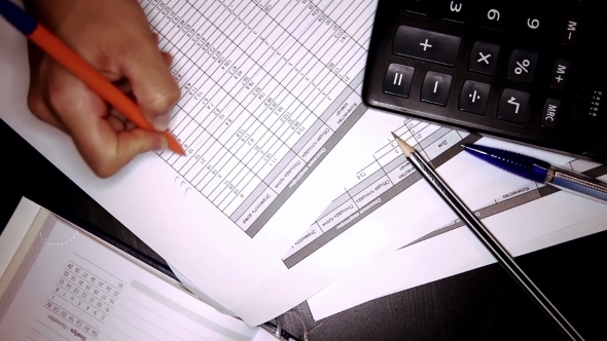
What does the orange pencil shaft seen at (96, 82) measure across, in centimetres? Roughly 0.9 cm
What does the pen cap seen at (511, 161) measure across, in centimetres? Roughly 1.1 cm
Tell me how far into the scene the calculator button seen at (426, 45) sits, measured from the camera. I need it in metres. Roughly 0.382 m
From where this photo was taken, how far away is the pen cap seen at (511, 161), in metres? Roughly 0.391 m
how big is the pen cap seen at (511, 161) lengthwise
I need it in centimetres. Roughly 5.0 cm
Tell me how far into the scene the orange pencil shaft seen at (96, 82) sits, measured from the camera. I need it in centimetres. Roughly 36.9 cm
